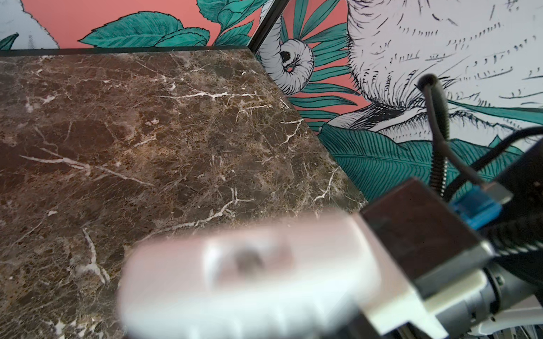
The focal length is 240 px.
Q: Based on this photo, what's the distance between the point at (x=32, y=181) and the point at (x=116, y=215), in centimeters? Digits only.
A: 10.8
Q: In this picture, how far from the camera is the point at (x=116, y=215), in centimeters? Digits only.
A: 32.3
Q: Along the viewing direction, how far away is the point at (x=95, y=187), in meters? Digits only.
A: 0.321
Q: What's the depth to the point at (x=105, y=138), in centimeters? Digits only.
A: 35.7
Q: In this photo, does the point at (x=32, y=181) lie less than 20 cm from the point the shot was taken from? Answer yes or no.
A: no
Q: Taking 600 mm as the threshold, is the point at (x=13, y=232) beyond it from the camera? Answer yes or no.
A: no
